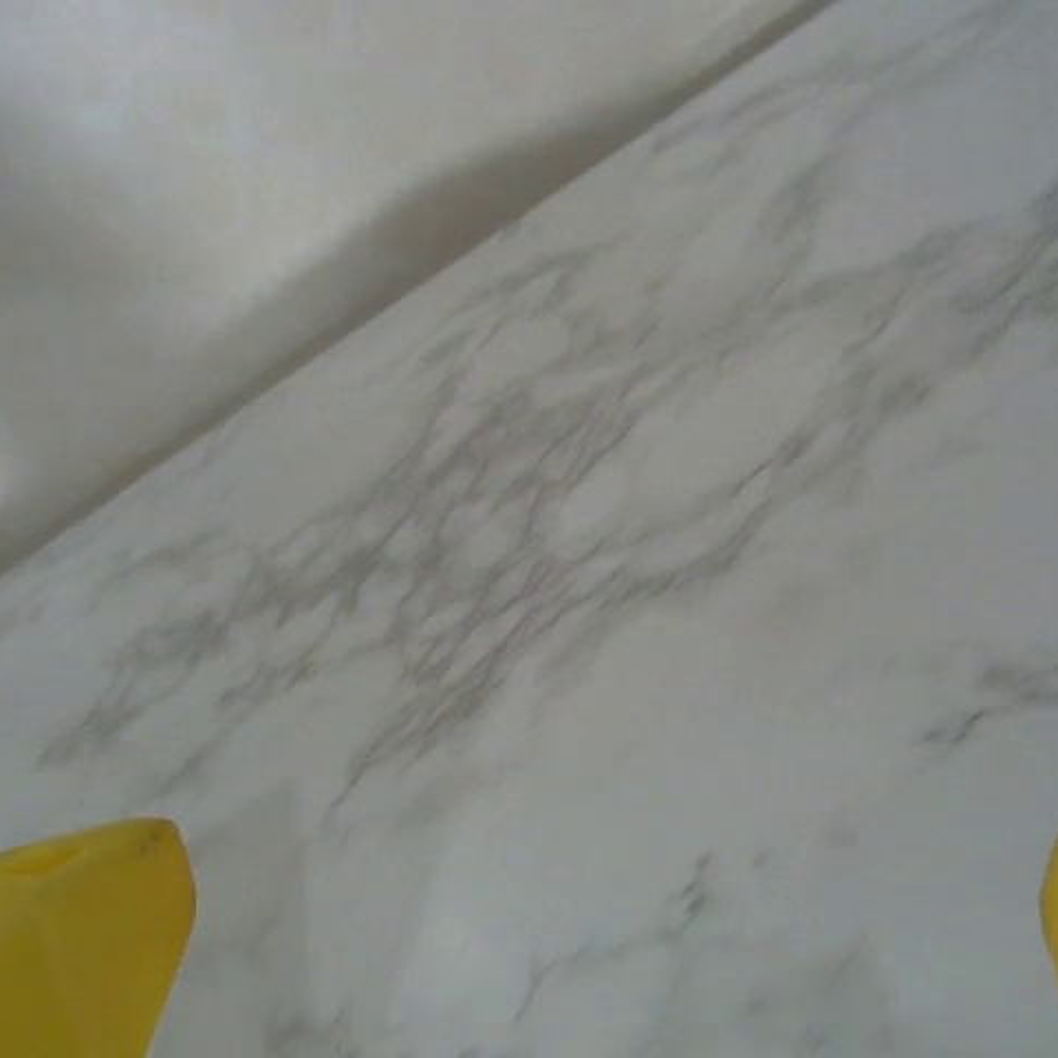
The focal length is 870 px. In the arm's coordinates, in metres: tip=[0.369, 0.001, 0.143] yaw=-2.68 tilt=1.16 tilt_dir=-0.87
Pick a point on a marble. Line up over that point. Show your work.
Marble: at (629, 666)
Spot straight below the gripper: (910, 1040)
Gap right in the picture ≈ -0.064 m
Gap up in the picture ≈ 0.105 m
Picture right, in the arm's axes = (cos(yaw), sin(yaw)) = (cos(-2.68), sin(-2.68)) = (-0.895, -0.445)
Picture up, in the arm's axes = (-sin(yaw), cos(yaw)) = (0.445, -0.895)
Move = gap right × picture right + gap up × picture up = -0.064 × (-0.895, -0.445) + 0.105 × (0.445, -0.895) = (0.104, -0.065) m
Goal = tip + move = (0.369, 0.001) + (0.104, -0.065) = (0.473, -0.064) m
Length of the move = √(0.104² + (-0.065)²) = 0.123 m
Lined up before moving (within 0.02 m)? 0.123 ≥ 0.02, so no
